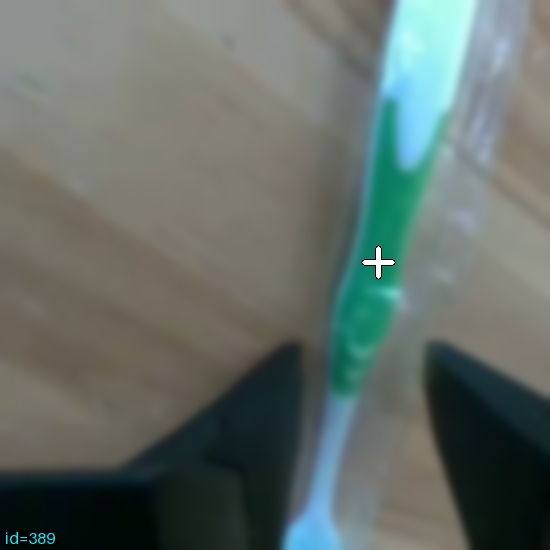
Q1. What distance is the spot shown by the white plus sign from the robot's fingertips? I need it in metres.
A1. 0.03m.

